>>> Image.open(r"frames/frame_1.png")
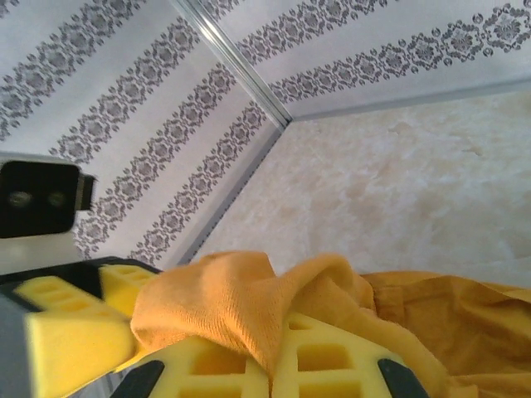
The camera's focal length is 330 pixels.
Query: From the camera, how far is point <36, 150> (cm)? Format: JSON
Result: {"estimate_cm": 64.7}
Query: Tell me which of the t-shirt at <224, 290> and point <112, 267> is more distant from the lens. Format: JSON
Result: {"estimate": "point <112, 267>"}
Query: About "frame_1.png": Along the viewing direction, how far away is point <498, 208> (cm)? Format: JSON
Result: {"estimate_cm": 37.4}
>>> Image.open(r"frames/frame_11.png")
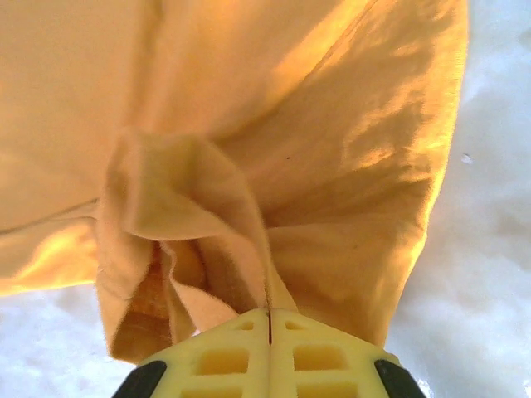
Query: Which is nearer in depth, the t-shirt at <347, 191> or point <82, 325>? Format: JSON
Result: {"estimate": "t-shirt at <347, 191>"}
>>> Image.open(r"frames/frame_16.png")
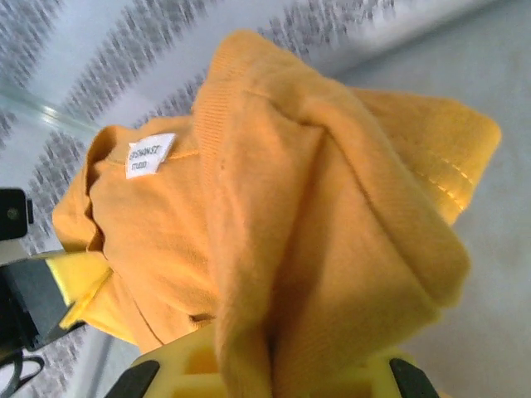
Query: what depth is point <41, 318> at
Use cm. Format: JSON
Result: {"estimate_cm": 21.9}
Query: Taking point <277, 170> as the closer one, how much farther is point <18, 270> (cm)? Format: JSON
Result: {"estimate_cm": 13.7}
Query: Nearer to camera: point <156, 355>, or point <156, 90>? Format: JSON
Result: {"estimate": "point <156, 355>"}
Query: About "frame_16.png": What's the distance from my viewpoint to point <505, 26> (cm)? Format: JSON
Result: {"estimate_cm": 29.1}
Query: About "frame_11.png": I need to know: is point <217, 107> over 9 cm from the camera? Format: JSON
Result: {"estimate": true}
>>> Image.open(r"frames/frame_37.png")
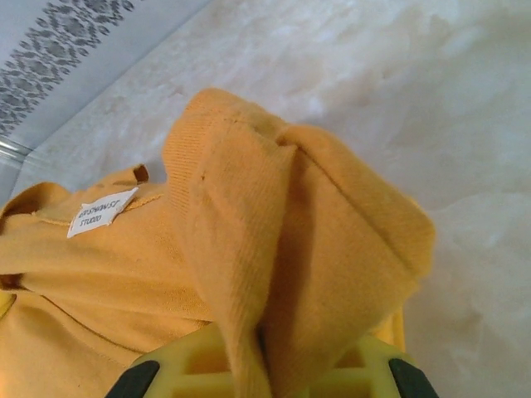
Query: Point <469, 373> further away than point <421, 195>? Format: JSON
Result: {"estimate": false}
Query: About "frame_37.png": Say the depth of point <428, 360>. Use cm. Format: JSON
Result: {"estimate_cm": 11.9}
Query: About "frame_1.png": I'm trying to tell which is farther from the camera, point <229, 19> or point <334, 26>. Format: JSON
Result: {"estimate": "point <229, 19>"}
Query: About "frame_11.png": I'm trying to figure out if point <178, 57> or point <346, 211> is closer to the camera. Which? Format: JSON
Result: {"estimate": "point <346, 211>"}
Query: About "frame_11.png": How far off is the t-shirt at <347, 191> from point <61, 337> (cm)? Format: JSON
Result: {"estimate_cm": 23.9}
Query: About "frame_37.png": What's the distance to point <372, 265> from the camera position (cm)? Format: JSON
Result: {"estimate_cm": 6.7}
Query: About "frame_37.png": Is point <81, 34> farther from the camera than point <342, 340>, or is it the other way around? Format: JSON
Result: {"estimate": "point <81, 34>"}
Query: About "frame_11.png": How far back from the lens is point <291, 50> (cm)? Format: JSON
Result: {"estimate_cm": 17.6}
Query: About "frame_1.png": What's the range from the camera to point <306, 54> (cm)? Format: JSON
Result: {"estimate_cm": 71.0}
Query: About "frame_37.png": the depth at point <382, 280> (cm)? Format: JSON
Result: {"estimate_cm": 6.6}
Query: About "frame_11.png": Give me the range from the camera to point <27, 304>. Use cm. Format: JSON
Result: {"estimate_cm": 26.6}
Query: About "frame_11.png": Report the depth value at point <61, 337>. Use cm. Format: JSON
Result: {"estimate_cm": 24.6}
